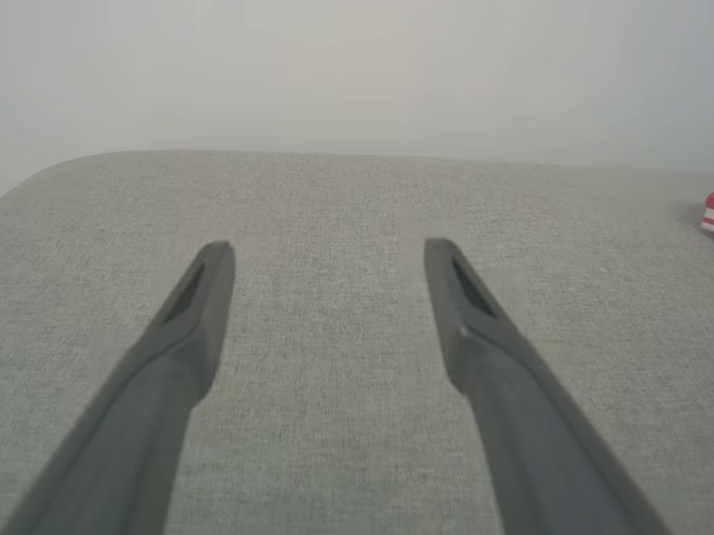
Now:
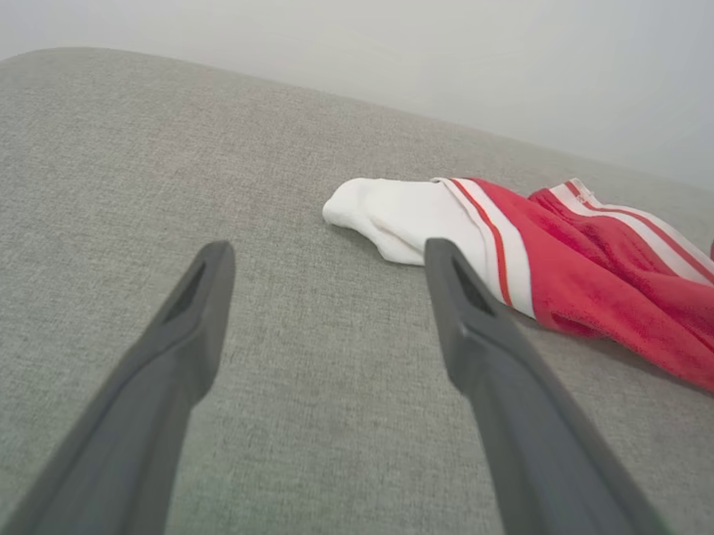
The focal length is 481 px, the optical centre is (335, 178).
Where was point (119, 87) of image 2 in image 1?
[133, 190]
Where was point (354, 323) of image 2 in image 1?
[386, 380]
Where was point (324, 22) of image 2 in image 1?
[310, 86]
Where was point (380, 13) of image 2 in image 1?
[360, 67]
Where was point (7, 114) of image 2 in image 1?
[36, 237]
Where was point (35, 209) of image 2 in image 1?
[78, 325]
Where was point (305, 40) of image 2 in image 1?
[295, 105]
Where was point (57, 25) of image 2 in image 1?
[64, 136]
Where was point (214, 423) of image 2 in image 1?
[274, 500]
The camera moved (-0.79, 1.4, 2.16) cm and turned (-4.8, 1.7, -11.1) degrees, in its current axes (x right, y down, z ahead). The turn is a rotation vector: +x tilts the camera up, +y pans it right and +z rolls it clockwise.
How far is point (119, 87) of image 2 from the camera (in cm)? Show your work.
Same point in image 1: (133, 190)
Lens distortion: small
Corrected for the turn = (133, 190) rotated by (4.8, -1.7, 11.1) degrees = (120, 109)
Parallax in y = 109 - 87 = 22 px
Pixels from centre = 109 - 178 = -69 px
Depth = (focal length × move down - pixels from centre × move ahead) / parallax = (481 × 1.4 - (-69) × 2.16) / 22 = (673.4 - (-149.04)) / 22 = 822.44 / 22 = 37.4 cm
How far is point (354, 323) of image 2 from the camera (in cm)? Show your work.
Same point in image 1: (386, 380)
Lens distortion: small
Corrected for the turn = (386, 380) rotated by (4.8, -1.7, 11.1) degrees = (336, 338)
Parallax in x = 336 - 354 = -18 px
Pixels from centre = 336 - 335 = 1 px
Depth = (focal length × move right - pixels from centre × move ahead) / parallax = (481 × (-0.79) - 1 × 2.16) / (-18) = (-379.99 - 2.16) / (-18) = -382.15 / (-18) = 21.2 cm
